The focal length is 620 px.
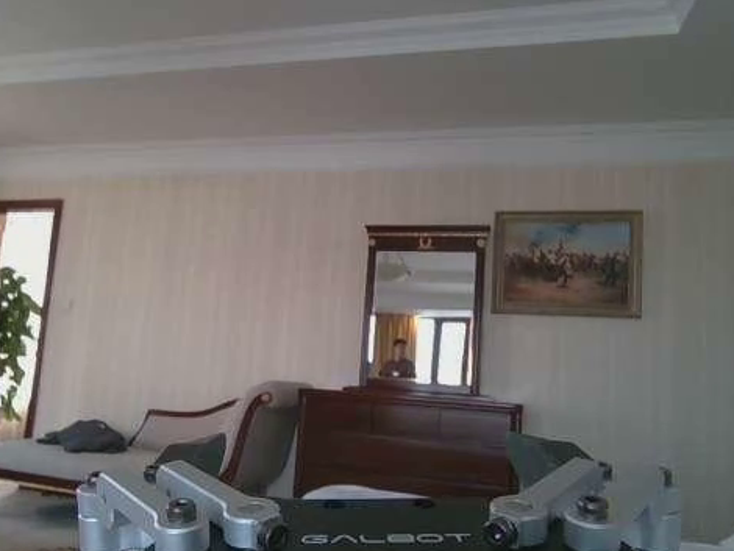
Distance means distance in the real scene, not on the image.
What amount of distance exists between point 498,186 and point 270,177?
145.2 cm

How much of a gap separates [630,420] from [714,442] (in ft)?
1.349

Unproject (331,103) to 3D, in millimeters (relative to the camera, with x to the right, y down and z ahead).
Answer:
(-203, -965, 3508)

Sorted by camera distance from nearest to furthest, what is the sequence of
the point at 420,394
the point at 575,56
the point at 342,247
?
the point at 575,56 → the point at 420,394 → the point at 342,247

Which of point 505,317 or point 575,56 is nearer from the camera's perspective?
point 575,56

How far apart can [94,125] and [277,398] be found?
2.264 metres

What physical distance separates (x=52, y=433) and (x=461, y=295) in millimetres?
2633

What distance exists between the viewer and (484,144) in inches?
147.81

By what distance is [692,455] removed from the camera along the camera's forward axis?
10.624 feet

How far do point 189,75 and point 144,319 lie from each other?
1669 mm

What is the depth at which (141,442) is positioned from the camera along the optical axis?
376.9 cm

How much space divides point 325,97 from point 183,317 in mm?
1693

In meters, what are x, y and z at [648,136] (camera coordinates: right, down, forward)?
(1.575, -0.776, 3.568)

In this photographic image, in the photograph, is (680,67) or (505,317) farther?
(505,317)

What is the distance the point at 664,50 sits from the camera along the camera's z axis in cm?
284.0

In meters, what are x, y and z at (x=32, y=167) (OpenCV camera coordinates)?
(-2.489, -0.801, 4.460)

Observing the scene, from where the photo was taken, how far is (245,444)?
10.013ft

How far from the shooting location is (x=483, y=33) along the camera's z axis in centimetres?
285.0

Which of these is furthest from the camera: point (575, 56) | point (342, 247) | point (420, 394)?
point (342, 247)

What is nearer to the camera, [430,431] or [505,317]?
[430,431]

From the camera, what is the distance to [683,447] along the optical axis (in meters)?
3.254

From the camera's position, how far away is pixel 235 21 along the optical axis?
9.713 feet

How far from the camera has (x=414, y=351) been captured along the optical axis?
3616 millimetres
